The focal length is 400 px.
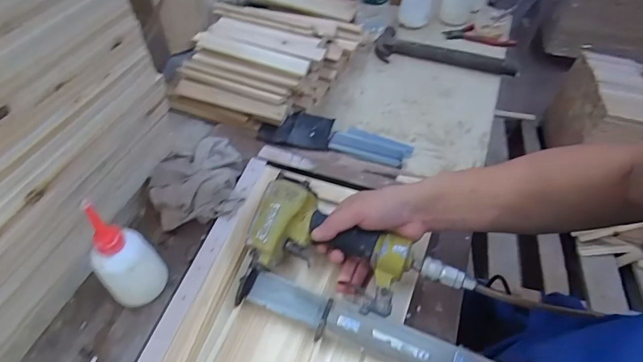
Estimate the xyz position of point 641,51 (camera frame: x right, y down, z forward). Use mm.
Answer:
(1306, -529, 1657)

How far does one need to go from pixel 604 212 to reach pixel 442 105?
0.347m

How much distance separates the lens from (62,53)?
401 mm

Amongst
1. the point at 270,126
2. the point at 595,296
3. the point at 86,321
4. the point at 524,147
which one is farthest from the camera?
the point at 524,147

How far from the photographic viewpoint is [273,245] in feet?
1.536

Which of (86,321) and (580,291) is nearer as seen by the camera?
(86,321)

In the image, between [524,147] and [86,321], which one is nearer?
[86,321]

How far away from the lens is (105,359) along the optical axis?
17.24 inches

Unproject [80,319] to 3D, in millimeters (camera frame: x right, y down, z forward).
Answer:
(-288, 165, 469)

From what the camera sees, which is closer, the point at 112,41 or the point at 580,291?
the point at 112,41

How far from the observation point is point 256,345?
0.440 meters

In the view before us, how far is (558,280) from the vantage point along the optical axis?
1.140 metres

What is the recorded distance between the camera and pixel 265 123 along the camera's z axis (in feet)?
2.139

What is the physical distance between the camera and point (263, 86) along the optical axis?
2.164ft

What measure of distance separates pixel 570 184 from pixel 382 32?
0.532m

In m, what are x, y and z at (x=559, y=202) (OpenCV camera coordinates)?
(0.255, 0.023, 0.434)

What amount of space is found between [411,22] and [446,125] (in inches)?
12.30

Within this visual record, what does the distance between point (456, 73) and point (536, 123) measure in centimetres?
98.6

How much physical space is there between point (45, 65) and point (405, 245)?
1.366 feet

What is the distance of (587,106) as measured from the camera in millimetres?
1285

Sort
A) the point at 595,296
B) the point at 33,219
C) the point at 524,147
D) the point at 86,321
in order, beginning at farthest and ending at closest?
the point at 524,147 > the point at 595,296 > the point at 86,321 > the point at 33,219

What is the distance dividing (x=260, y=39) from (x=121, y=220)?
0.367 meters

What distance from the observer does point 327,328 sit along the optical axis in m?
0.431
